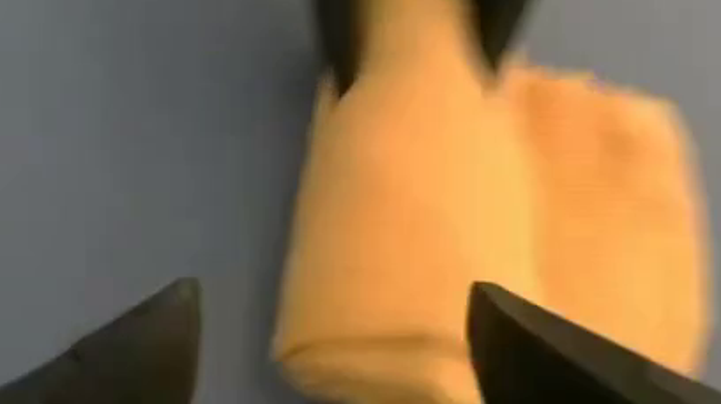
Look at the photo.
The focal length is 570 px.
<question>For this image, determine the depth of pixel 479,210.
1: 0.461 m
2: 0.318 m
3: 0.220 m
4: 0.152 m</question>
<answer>4</answer>
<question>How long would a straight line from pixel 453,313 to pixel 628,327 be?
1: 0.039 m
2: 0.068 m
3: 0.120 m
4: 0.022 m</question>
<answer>2</answer>
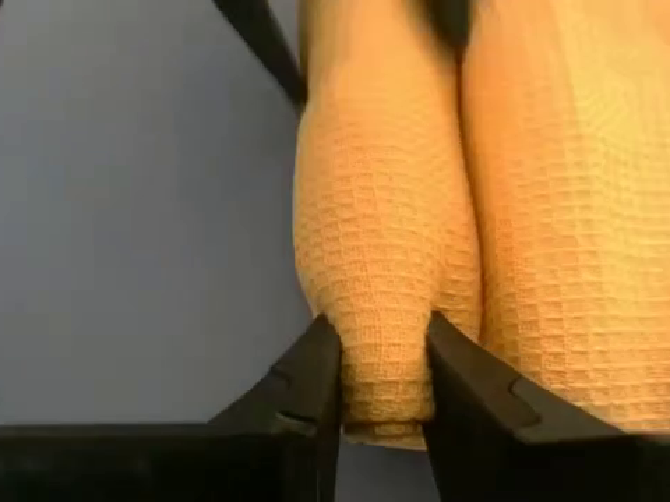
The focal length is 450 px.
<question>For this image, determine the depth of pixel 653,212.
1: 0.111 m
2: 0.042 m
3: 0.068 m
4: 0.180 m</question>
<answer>1</answer>
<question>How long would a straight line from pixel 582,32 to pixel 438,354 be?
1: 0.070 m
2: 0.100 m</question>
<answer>2</answer>
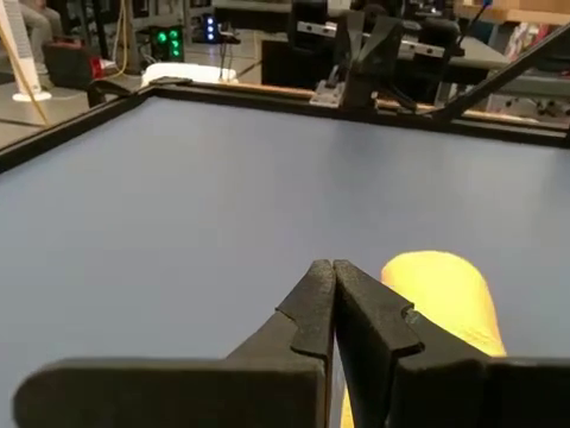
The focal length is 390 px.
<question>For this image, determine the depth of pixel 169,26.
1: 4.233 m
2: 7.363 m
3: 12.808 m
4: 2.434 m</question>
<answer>1</answer>
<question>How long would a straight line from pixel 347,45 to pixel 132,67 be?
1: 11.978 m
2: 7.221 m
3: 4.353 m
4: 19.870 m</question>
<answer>3</answer>
